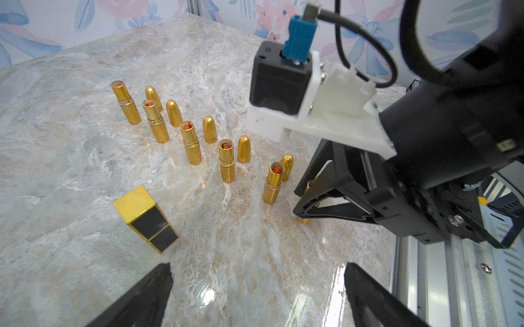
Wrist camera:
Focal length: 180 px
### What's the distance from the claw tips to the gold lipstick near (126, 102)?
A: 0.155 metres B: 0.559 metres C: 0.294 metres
C

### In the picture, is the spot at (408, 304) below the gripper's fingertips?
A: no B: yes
B

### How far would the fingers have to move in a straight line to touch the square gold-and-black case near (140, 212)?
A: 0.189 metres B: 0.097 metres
B

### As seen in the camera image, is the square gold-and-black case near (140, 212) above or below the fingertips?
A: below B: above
B

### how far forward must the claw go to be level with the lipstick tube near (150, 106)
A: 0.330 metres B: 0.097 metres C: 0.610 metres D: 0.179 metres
D

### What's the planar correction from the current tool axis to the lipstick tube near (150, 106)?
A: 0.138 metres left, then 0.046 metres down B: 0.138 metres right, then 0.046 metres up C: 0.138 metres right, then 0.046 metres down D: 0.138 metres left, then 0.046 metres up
D

